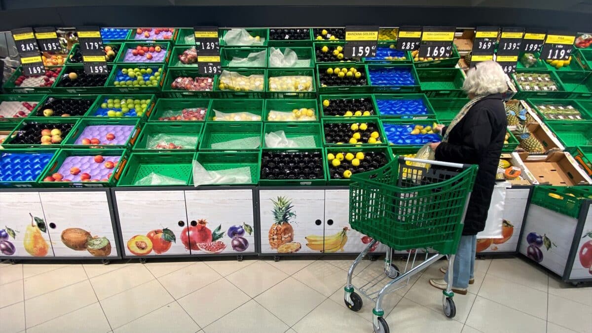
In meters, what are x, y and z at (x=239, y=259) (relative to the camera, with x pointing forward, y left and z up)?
(3.09, 0.60, -0.98)

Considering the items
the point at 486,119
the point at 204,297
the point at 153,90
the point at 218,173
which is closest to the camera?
the point at 486,119

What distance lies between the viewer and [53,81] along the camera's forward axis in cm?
388

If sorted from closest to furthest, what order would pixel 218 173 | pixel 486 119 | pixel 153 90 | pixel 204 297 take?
pixel 486 119 → pixel 204 297 → pixel 218 173 → pixel 153 90

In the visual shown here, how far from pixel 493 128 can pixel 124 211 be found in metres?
3.25

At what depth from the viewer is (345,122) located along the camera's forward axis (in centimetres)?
346

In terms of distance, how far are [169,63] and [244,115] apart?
1355 mm

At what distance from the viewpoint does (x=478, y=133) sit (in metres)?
2.02

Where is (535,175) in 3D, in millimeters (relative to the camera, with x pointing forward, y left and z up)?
(3164, -2575, -101)

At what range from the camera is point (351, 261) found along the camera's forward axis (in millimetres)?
3066

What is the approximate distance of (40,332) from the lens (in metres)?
2.21

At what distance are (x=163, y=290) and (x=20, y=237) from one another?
163 cm

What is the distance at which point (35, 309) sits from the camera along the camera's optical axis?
246 cm

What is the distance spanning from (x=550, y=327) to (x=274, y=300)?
7.07ft

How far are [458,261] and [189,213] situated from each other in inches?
97.0

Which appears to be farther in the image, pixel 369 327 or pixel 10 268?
pixel 10 268

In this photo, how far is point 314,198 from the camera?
2.87m

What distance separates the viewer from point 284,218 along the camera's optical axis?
2938mm

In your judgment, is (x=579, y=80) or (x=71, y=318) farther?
(x=579, y=80)

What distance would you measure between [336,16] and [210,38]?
1.66 meters

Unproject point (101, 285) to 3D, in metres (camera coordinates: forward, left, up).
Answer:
(2.73, 1.81, -1.11)

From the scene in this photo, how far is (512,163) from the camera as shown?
10.6 feet

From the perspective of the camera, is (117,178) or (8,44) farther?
(8,44)
